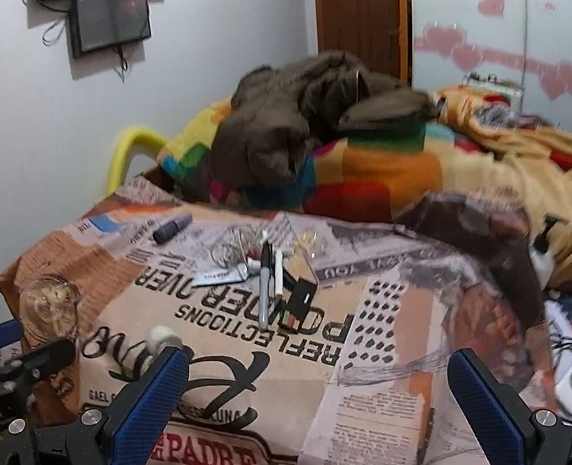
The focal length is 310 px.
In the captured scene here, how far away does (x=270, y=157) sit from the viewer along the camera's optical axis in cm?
51.5

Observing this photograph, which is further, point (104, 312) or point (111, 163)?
point (111, 163)

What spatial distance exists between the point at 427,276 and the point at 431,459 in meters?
0.23

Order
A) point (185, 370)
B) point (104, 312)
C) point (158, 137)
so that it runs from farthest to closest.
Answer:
point (158, 137) > point (104, 312) > point (185, 370)

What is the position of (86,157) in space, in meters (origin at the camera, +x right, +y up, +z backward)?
(-0.893, 0.355, -1.145)

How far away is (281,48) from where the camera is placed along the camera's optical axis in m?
2.24

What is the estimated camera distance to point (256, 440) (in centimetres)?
22.8

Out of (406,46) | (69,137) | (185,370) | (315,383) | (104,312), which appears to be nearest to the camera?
(185,370)

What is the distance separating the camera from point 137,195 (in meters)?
0.79

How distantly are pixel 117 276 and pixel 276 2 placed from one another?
97.71 inches

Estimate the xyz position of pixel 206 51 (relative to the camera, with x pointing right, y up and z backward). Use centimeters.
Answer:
(-49.8, 110.3, -160.1)

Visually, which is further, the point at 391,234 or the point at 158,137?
the point at 158,137

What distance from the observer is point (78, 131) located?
3.531ft

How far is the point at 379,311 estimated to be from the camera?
325mm

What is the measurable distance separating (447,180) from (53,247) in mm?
749

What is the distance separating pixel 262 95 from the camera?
0.58 m

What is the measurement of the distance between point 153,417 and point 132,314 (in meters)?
0.34

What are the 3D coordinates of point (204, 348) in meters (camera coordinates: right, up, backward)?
(-0.092, -0.125, -0.315)

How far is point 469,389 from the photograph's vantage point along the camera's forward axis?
0.09 m

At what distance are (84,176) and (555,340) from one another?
5.308ft

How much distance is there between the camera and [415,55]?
5.540 ft

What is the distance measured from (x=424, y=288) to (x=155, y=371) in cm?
33.2

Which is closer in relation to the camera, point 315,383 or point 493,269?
point 315,383
